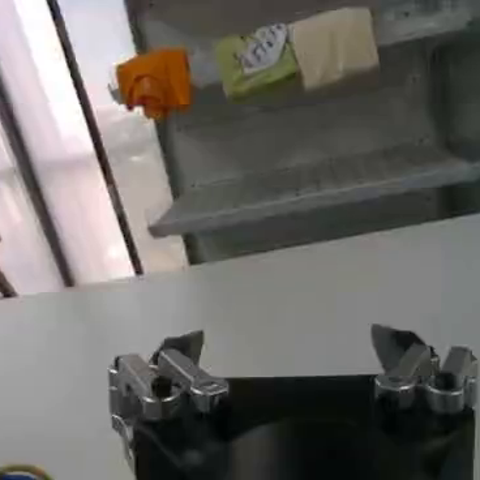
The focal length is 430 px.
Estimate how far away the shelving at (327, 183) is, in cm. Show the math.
Actual size ≈ 85.7 cm
Endpoints: (164, 214), (460, 159)
Size in the image = √((460 - 164)² + (214 - 159)²) = 301 px
Distance from the camera = focal length × actual size / size in the image = 430 × 85.7 / 301 = 122.4 cm
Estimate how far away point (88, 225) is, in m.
1.887
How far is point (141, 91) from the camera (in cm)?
107.5
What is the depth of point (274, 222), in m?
1.531
